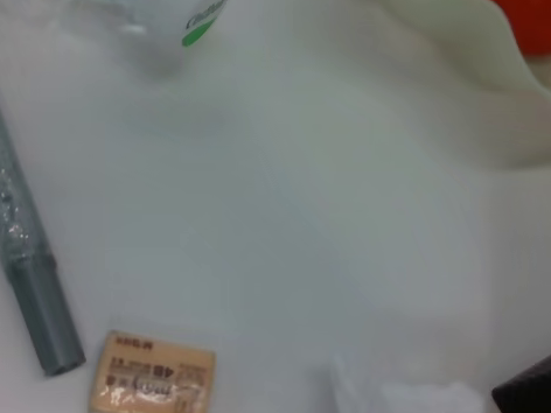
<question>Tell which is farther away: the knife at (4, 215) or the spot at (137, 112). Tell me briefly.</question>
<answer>The spot at (137, 112), by depth.</answer>
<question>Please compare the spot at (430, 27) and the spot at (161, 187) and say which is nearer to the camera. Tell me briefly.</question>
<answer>The spot at (161, 187) is the nearer one.</answer>
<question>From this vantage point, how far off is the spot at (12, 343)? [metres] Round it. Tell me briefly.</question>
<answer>Somewhere near 0.20 m.</answer>
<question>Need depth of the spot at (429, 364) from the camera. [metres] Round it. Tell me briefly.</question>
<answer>About 0.24 m.</answer>
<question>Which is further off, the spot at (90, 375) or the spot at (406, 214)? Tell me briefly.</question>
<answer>That would be the spot at (406, 214).</answer>
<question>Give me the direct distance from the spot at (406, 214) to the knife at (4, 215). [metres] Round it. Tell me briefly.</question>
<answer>Looks like 0.14 m.</answer>
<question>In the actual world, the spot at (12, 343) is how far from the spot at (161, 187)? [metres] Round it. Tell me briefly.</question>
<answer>About 0.07 m.</answer>
